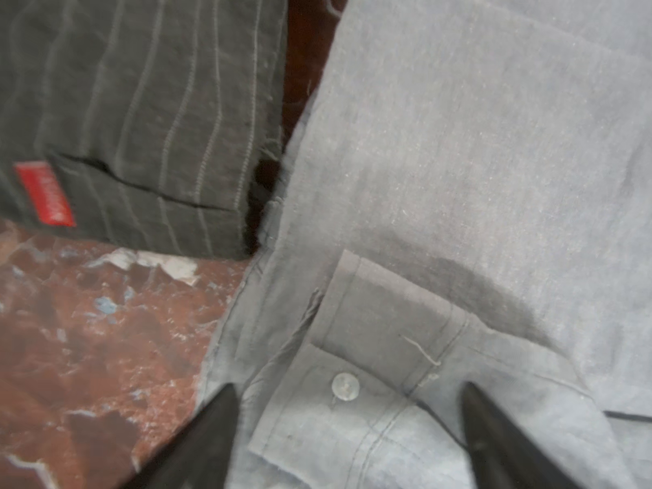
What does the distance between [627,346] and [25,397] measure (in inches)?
11.47

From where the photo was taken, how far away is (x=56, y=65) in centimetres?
8.8

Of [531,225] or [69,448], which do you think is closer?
[531,225]

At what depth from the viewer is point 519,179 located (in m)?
0.121

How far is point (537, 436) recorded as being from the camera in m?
0.096

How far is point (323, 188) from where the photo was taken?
116 millimetres

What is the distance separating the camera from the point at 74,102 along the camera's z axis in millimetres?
88

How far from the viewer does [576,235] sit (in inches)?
4.62

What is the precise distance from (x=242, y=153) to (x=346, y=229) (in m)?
0.051

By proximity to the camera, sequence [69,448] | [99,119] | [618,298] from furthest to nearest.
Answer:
[69,448], [618,298], [99,119]

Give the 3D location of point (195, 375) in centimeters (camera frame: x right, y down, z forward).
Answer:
(-6.3, 6.0, 14.2)

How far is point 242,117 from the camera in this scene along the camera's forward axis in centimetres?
8.9

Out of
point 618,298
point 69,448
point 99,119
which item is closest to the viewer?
point 99,119

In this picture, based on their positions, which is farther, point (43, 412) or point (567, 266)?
point (43, 412)

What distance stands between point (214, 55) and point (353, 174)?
60mm

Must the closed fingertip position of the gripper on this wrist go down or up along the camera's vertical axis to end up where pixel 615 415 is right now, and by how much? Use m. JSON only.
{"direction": "down", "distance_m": 0.022}

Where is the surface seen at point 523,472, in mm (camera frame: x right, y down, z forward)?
(43, 46, 56)

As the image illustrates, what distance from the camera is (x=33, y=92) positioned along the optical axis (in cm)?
8.8

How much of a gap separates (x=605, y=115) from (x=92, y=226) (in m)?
0.220

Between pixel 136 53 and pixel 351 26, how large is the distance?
0.078 m

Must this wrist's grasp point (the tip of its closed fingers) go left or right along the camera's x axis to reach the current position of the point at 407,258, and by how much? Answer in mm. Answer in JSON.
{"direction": "right", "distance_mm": 31}

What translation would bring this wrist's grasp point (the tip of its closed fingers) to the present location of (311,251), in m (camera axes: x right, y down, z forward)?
(-0.013, -0.048, 0.027)

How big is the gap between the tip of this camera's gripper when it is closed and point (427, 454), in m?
0.040

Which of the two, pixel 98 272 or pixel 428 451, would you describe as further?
pixel 98 272

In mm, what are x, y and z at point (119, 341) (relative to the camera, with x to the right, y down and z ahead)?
(-102, 45, 147)

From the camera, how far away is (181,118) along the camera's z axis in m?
0.089

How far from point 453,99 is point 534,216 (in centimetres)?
6.3
